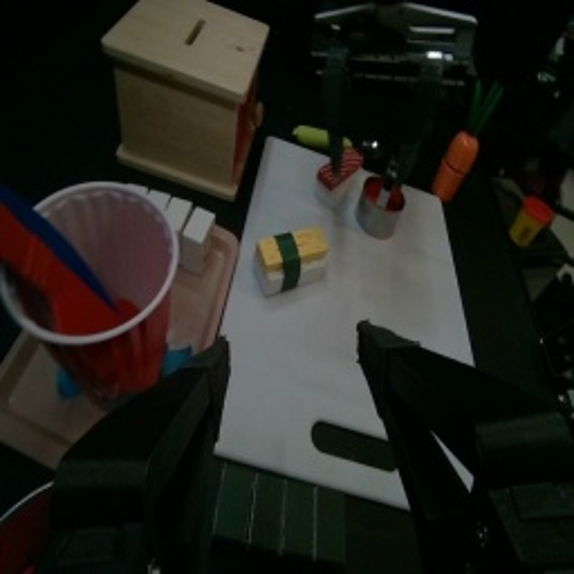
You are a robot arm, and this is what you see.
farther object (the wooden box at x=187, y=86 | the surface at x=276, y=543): the wooden box at x=187, y=86
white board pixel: x=337, y=371
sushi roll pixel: x=292, y=261
